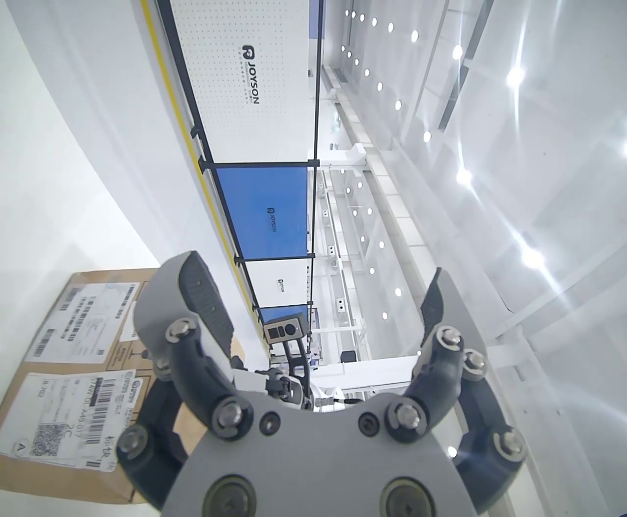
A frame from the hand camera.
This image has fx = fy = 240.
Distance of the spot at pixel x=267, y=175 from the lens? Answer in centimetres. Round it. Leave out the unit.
247
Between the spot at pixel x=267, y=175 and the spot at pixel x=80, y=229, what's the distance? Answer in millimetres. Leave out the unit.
2316
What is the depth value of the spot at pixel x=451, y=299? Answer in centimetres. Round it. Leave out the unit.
10
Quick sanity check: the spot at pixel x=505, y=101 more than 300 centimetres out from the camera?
yes
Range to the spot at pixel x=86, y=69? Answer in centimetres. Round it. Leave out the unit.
100
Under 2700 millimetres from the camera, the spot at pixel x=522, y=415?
no
